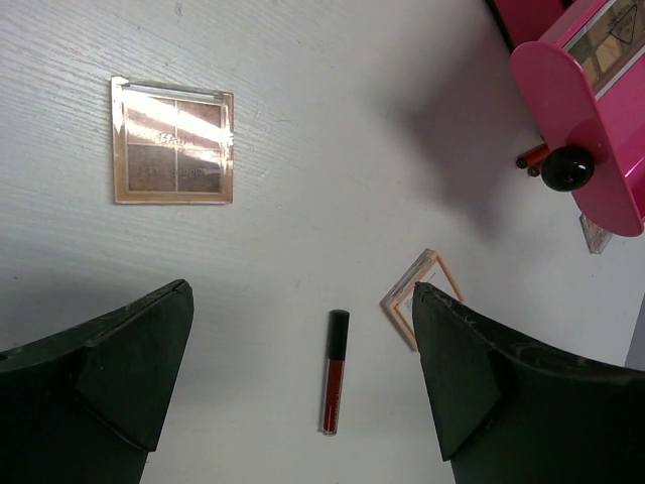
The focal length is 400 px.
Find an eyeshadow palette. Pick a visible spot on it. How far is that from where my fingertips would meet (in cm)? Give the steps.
Where the fingertips would meet: at (300, 290), depth ≈ 14.9 cm
Eyeshadow palette: at (173, 130), depth ≈ 23.3 cm
Ahead = object depth − fingertip depth = 23.3 − 14.9 = 8.4 cm
Right of the fingertips ≈ -7.8 cm
Down from the fingertips ≈ -8.5 cm
Straight-line distance = √(ahead² + right² + down²) = √(8.4² + (-7.8)² + (-8.5)²) = 14.3 cm
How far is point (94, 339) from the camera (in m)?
0.088
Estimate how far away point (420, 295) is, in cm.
13.7
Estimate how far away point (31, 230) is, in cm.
20.5
